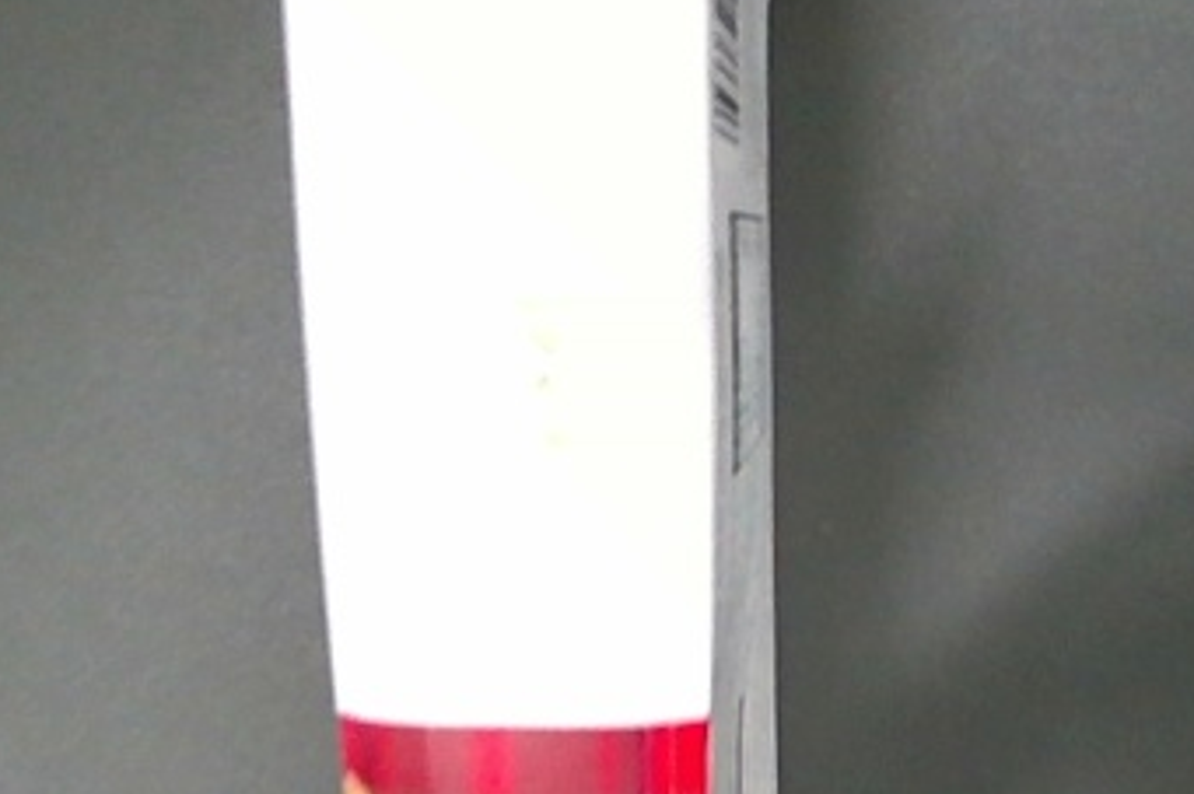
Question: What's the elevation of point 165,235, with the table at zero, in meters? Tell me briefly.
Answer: Point 165,235 is 0.000 m above the table.

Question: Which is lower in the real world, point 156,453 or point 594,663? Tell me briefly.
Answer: The one that's lower is point 156,453.

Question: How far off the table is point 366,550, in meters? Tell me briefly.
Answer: Measured up from the table, point 366,550 is at 0.089 m.

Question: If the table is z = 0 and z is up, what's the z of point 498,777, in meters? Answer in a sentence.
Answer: Relative to the table, the height of point 498,777 is 0.089 m.

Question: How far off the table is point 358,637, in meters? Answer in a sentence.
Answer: Relative to the table, the height of point 358,637 is 0.089 m.

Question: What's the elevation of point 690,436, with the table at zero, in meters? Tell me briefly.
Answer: Point 690,436 is 0.087 m above the table.

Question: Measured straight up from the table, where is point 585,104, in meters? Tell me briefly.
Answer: Point 585,104 is 0.088 m above the table.

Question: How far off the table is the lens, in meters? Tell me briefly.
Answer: The lens's height over the table is 0.210 m.

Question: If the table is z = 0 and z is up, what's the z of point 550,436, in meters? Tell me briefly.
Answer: Measured up from the table, point 550,436 is at 0.088 m.

